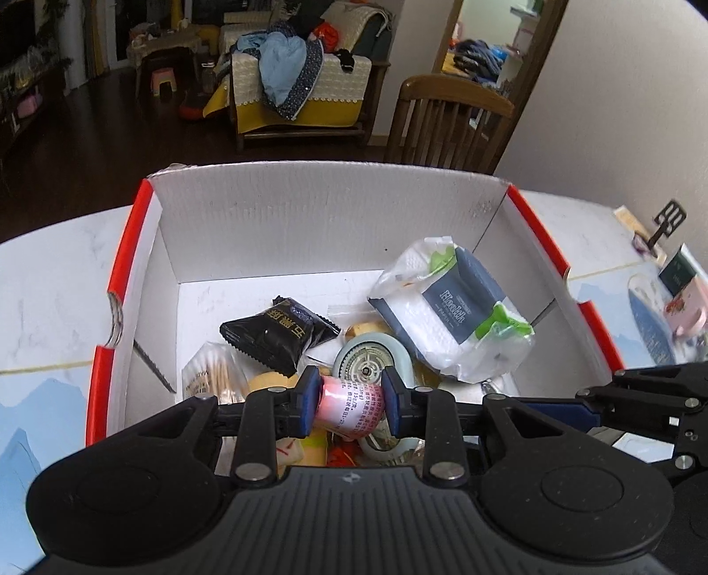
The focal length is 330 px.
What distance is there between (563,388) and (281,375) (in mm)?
198

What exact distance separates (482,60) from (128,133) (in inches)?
124.45

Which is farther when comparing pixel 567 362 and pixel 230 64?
pixel 230 64

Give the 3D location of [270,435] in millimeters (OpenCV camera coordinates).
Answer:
(-20, 35, 76)

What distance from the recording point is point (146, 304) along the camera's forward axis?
16.6 cm

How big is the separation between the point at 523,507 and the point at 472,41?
3.916 metres

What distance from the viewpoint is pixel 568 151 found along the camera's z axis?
2.468ft

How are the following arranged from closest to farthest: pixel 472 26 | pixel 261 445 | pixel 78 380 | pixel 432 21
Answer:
pixel 261 445 < pixel 78 380 < pixel 432 21 < pixel 472 26

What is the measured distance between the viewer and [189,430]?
0.244 feet

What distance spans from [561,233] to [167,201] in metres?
0.501

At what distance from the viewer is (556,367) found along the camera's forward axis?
20.8cm

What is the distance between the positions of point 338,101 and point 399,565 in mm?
1806

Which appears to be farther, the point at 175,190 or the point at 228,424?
the point at 175,190

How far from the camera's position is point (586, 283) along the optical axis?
0.367 metres

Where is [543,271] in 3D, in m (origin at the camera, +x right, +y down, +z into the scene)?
(0.144, -0.017, 0.217)

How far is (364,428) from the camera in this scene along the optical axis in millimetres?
137

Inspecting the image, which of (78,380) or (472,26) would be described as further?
(472,26)

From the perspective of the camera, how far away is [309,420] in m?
0.114

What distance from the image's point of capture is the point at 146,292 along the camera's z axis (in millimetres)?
168

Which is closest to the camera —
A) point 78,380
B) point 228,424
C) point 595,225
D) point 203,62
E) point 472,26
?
point 228,424

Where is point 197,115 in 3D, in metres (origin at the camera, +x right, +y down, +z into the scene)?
(-0.994, -1.164, 1.756)

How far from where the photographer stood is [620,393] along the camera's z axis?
0.111 meters

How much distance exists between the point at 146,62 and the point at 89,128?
79.8 centimetres
